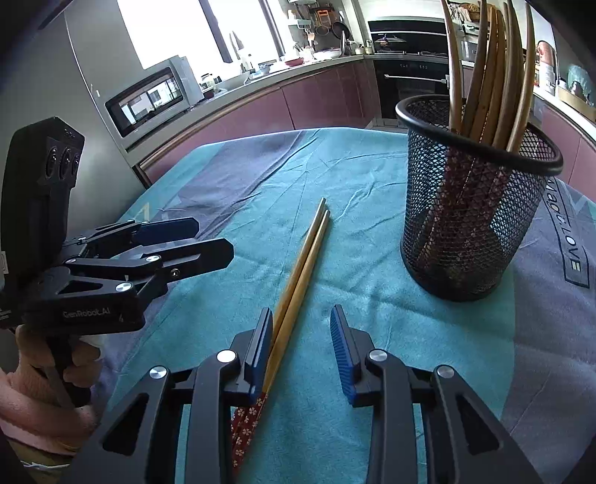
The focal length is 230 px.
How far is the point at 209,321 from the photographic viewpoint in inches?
5.95

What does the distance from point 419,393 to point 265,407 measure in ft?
0.271

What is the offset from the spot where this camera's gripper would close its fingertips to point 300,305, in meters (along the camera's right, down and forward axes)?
(0.000, -0.007, 0.012)

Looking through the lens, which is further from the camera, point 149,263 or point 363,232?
point 363,232

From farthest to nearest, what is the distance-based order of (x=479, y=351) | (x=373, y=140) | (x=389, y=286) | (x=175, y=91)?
1. (x=175, y=91)
2. (x=373, y=140)
3. (x=389, y=286)
4. (x=479, y=351)

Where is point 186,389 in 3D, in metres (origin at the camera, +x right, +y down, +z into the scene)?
(-0.039, 0.046, 0.063)

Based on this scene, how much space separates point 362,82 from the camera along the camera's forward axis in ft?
5.169

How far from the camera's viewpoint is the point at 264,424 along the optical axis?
0.099 m

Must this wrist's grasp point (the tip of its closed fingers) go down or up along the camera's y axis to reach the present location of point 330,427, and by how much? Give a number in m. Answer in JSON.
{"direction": "down", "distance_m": 0.049}

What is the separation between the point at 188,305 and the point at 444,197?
18.4 cm

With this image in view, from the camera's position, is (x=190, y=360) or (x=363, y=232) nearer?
(x=190, y=360)

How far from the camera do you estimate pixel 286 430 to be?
0.310 ft

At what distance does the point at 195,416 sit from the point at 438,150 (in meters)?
0.122

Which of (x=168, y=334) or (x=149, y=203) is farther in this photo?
(x=149, y=203)

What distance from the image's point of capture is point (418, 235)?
113 mm

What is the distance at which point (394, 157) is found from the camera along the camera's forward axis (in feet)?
0.726

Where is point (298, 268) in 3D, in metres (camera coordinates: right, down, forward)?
(-0.001, 0.007, 0.155)

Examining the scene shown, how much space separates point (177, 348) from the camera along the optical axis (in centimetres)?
14.3

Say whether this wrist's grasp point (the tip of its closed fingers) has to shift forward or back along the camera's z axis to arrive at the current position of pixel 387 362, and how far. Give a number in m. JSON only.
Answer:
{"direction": "back", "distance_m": 0.056}

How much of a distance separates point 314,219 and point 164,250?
116mm

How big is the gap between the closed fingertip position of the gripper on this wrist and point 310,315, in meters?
0.009

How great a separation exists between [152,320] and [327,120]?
1443 mm

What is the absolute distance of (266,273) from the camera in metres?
0.166

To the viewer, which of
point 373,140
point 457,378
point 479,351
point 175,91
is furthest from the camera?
point 175,91

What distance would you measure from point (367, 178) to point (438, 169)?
139mm

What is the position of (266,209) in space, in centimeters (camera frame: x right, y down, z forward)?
(-3.2, -4.7, 21.6)

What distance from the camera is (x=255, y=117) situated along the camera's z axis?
767mm
